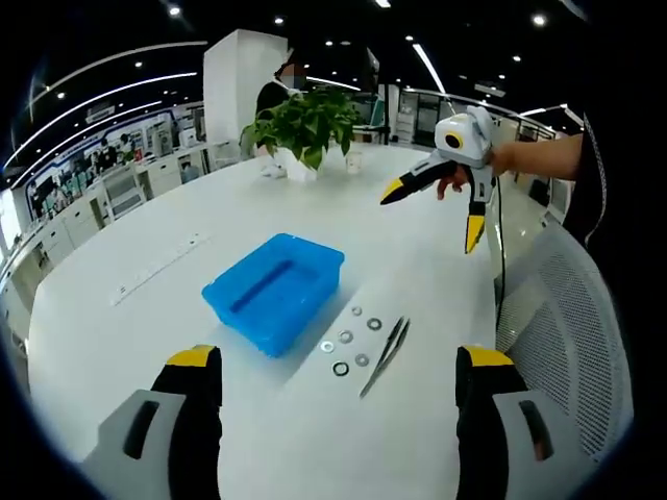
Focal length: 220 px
Prompt: Determine whether the spot at pixel 366,350 is positioned at a distance of less than 200 millimetres from the camera.
A: No B: Yes
Response: A

Prompt: The spot at pixel 293,306 is how far from the camera?
A: 68 millimetres B: 101 millimetres C: 226 millimetres D: 151 millimetres
Response: C

Prompt: camera to the spot at pixel 366,407 distance pls
A: 361 millimetres B: 89 millimetres C: 180 millimetres
Response: C

Prompt: Camera-to-spot at pixel 419,324 range?
A: 129 millimetres B: 63 millimetres C: 267 millimetres
Response: C

Prompt: Is the spot at pixel 293,274 farther from the camera than the spot at pixel 336,192, or is it the other way around?
A: the spot at pixel 336,192 B: the spot at pixel 293,274
Response: A

Prompt: How far back from the lens is the spot at pixel 175,193?
A: 1440 millimetres B: 721 millimetres
Response: B

